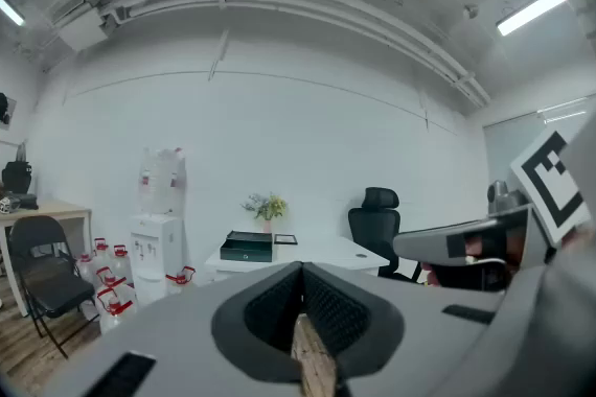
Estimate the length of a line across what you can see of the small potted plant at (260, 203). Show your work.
Real span ~ 23.8 cm
Edge pixels: (251, 194), (274, 217)
Apparent span = sqrt((274 - 251)**2 + (217 - 194)**2) = 33 px
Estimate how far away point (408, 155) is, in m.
1.483
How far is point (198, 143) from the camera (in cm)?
112.6
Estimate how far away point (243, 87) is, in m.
1.206
